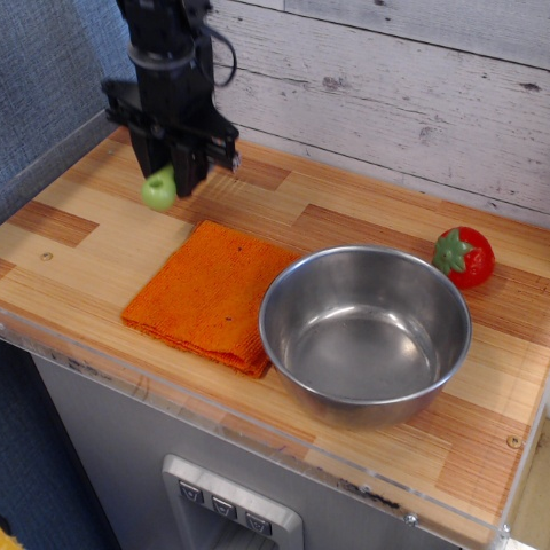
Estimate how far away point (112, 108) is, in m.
0.476
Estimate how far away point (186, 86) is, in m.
0.436
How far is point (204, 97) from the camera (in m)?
0.462
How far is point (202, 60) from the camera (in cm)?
44.1
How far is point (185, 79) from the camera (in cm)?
43.1
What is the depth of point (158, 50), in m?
0.408
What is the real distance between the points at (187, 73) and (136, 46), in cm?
3.5
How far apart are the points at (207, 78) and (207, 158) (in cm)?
5.2
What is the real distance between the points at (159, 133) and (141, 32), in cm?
8.1
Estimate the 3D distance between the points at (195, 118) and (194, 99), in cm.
1.4
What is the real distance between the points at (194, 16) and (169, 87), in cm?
4.6
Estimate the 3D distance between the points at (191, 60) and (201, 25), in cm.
2.1
